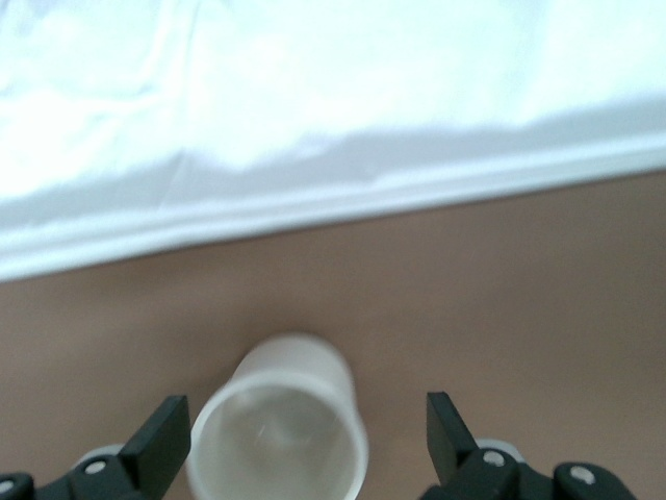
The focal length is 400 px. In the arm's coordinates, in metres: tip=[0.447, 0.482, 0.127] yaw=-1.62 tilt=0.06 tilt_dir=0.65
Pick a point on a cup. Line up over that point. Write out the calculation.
Cup: pixel (278, 434)
Where the gripper would land: (325, 320)
Error right in the picture: about -0.035 m
Error up in the picture: about -0.083 m
Picture right, in the arm's axes = (cos(yaw), sin(yaw)) = (cos(-1.62), sin(-1.62)) = (-0.049, -0.999)
Picture up, in the arm's axes = (-sin(yaw), cos(yaw)) = (0.999, -0.049)
Move = error right * picture right + error up * picture up = -0.035 * (-0.049, -0.999) + (-0.083) * (0.999, -0.049) = (-0.081, 0.039) m
Goal = tip + move = (0.447, 0.482) + (-0.081, 0.039) = (0.366, 0.521) m
Distance to move = sqrt((-0.081)^2 + 0.039^2) = 0.090 m
Lined up already (within 0.02 m)? 0.090 >= 0.02, so no
